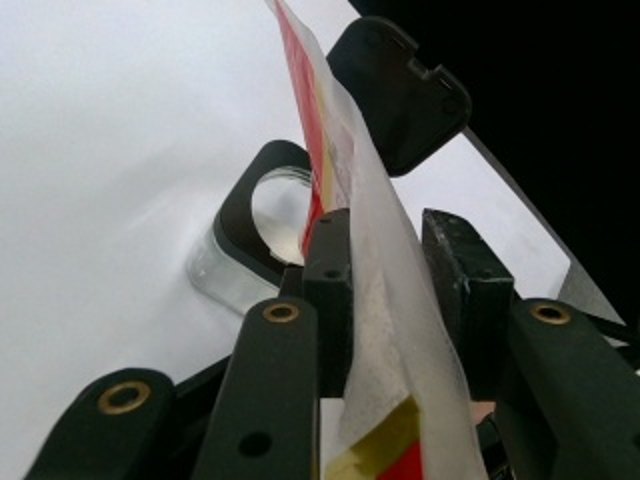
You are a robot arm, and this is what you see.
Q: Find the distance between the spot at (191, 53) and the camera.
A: roughly 13.1in
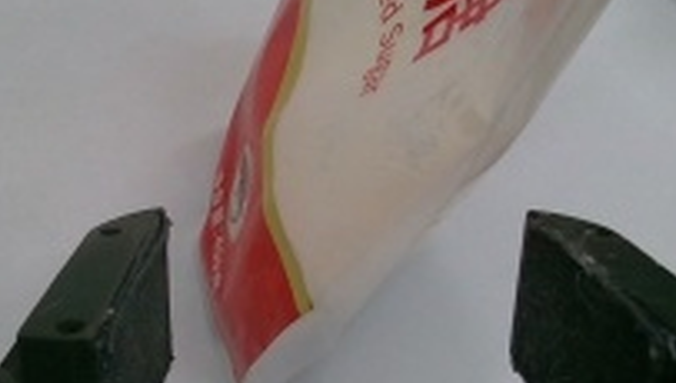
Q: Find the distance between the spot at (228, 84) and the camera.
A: roughly 8.7in
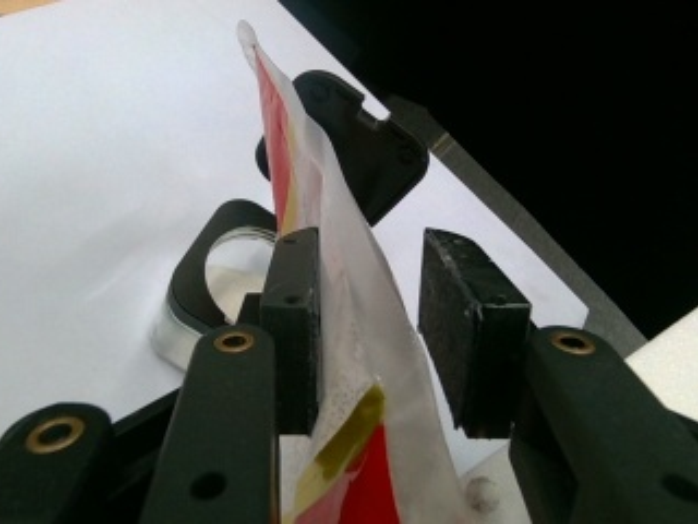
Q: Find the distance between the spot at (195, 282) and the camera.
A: roughly 8.5in
